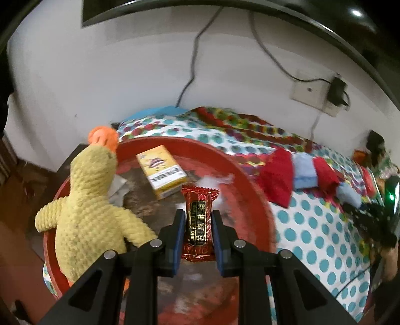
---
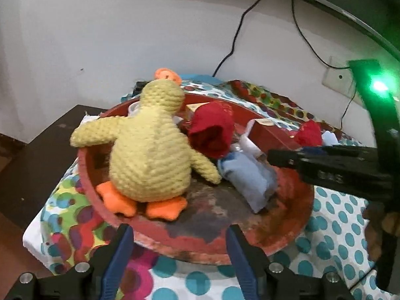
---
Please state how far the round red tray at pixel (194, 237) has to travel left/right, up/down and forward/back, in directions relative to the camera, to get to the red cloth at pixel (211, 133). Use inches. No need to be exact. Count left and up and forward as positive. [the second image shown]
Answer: -1, 5, 2
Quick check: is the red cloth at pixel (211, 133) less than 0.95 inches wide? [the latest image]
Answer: No.
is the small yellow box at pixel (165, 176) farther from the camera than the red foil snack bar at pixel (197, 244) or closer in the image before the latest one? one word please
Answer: farther
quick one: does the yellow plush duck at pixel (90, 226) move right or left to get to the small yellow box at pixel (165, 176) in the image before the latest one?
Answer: right
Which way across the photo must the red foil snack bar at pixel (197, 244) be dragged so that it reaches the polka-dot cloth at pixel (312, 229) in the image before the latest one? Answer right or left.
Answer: right
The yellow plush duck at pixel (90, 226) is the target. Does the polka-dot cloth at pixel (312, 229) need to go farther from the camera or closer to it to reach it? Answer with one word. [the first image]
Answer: closer
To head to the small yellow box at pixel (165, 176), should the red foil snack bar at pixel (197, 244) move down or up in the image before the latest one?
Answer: up
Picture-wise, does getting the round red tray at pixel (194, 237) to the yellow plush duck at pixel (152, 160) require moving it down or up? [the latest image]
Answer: up
